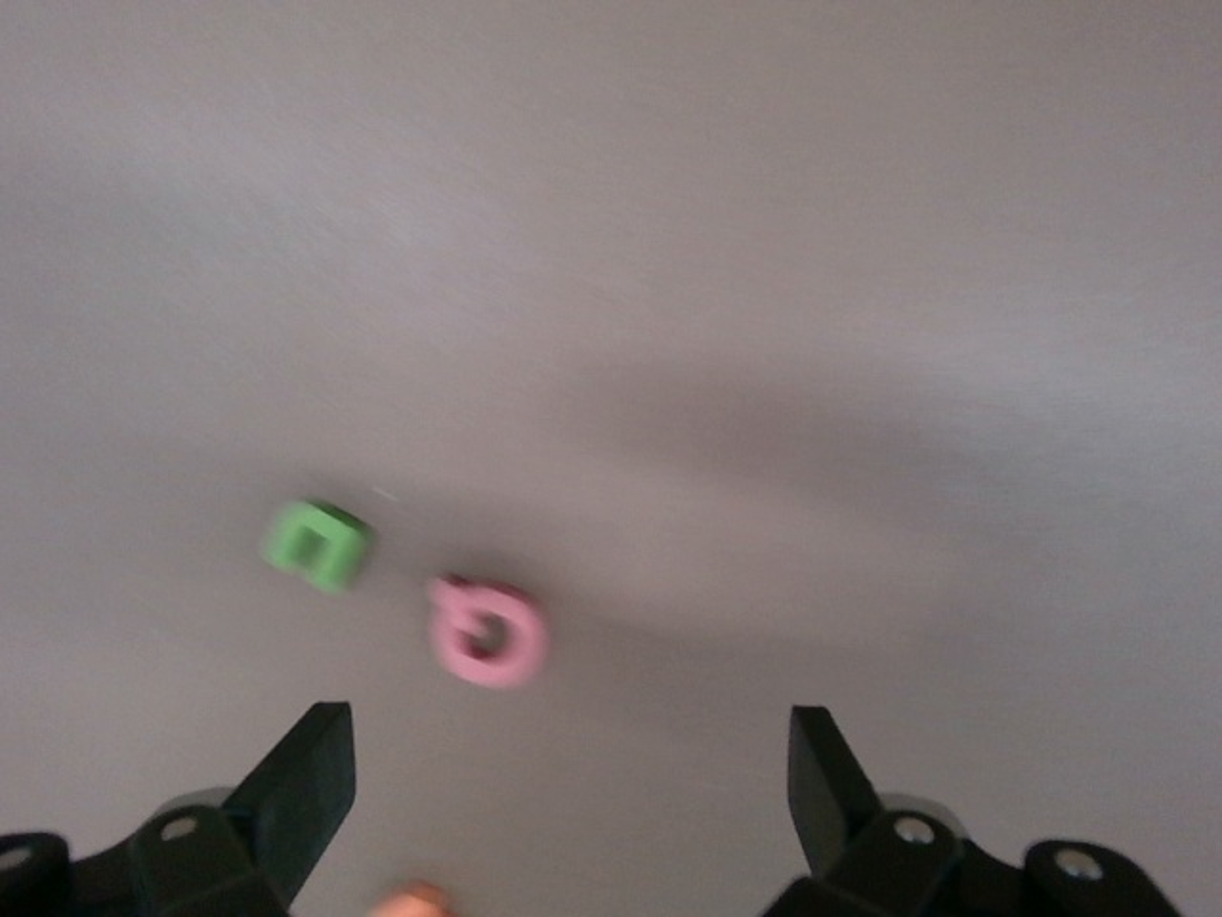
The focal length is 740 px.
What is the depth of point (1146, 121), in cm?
20.9
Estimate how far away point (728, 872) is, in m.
0.256
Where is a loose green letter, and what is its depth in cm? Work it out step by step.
Location: (319, 545)
Endpoints: (275, 521), (361, 564)
Span in the image = √((361 - 275)² + (564 - 521)²) = 96 px
Actual span ≈ 2.9 cm
Depth = focal length × actual span / span in the image = 740 × 2.9 / 96 = 22.4 cm
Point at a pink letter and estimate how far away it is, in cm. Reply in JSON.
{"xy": [491, 635], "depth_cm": 24.2}
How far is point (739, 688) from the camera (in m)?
0.244
